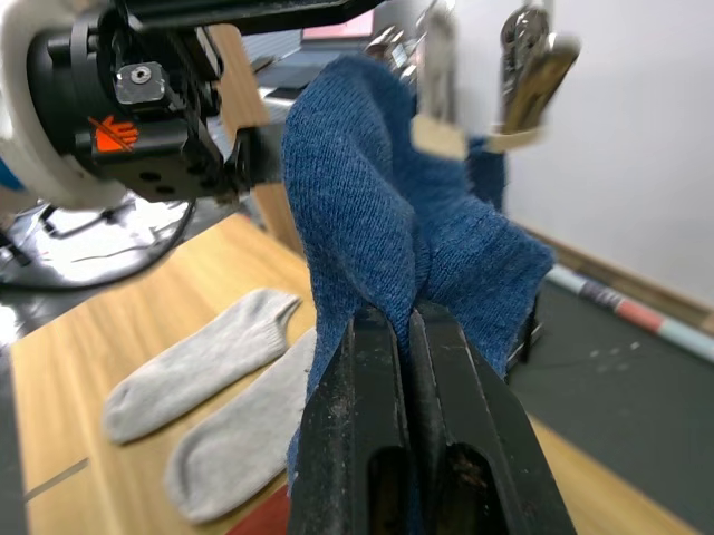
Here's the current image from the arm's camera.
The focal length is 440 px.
If the camera may only move in a straight line, which of the blue sock at pixel column 395, row 231 or the light grey ribbed knit sock at pixel column 243, row 339 is the shorter trip to bump?

the blue sock

If a second camera were placed far out along the first camera's view direction, facing back at it, which object would it see as more distant, the blue sock at pixel column 395, row 231 or the light grey ribbed knit sock at pixel column 243, row 339?

the blue sock

After a quarter turn clockwise, is the light grey ribbed knit sock at pixel column 243, row 339 below or above the blue sock at pixel column 395, row 231?

above

If the light grey ribbed knit sock at pixel column 243, row 339 slid sideways at a constant speed, which way, left or right, would get it out of the photo sooner?

left

